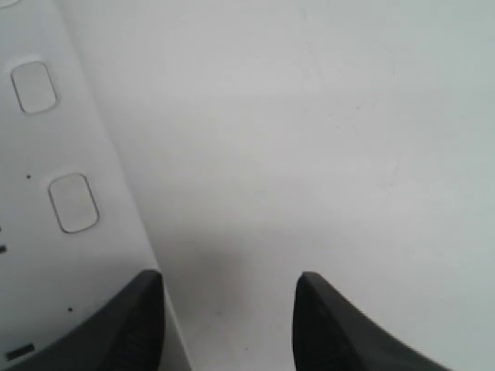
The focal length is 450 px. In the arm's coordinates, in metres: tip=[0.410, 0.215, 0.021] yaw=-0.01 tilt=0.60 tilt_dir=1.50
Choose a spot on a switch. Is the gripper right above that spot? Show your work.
Switch: at (35, 91)
Going straight down, the gripper lands at: (220, 323)
Error right in the picture ≈ -0.062 m
Error up in the picture ≈ 0.071 m
Picture right, in the arm's axes = (cos(yaw), sin(yaw)) = (cos(-0.01), sin(-0.01)) = (1.000, -0.010)
Picture up, in the arm's axes = (-sin(yaw), cos(yaw)) = (0.010, 1.000)
Move = error right × picture right + error up × picture up = -0.062 × (1.000, -0.010) + 0.071 × (0.010, 1.000) = (-0.061, 0.072) m
Goal = tip + move = (0.410, 0.215) + (-0.061, 0.072) = (0.349, 0.287) m
Length of the move = √((-0.061)² + 0.072²) = 0.094 m
Lined up (within 0.02 m)? 0.094 ≥ 0.02, so no
